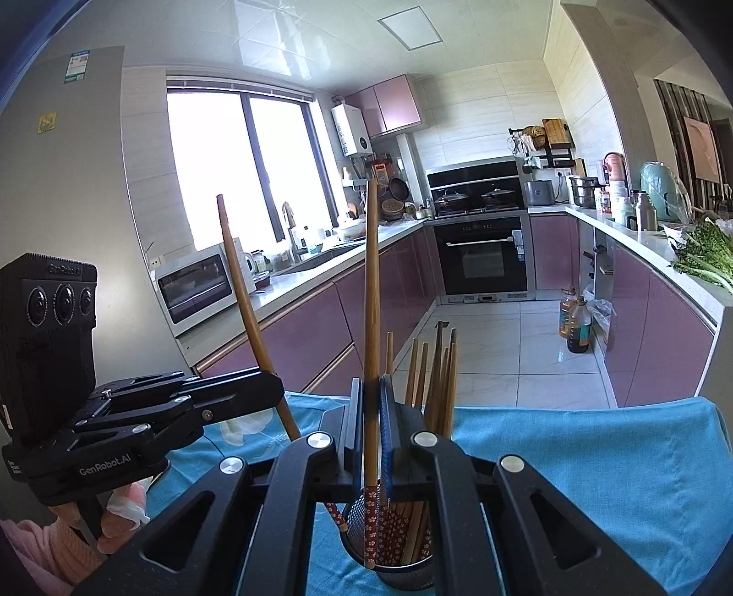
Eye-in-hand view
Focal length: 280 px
How far does the surface at x=398, y=284 sit from the surface at x=379, y=101 in m? Digits only. -> 1.96
How far does the surface at x=277, y=228 sit from the surface at x=169, y=309 in m? Digits only. -> 1.22
How far does the surface at x=471, y=267 sit from the surface at x=512, y=442 in m? Digits only. -> 2.24
quick q: the surface at x=398, y=284 under 1.1 meters from the cam? -> No.
Is the surface at x=512, y=442 set back farther from the camera than the surface at x=277, y=228? -> No.
From the camera, how far is the surface at x=379, y=101 in m? Digits only. -> 2.19
Which has more distance from the camera: the surface at x=414, y=296 or the surface at x=169, y=309? -> surface at x=414, y=296
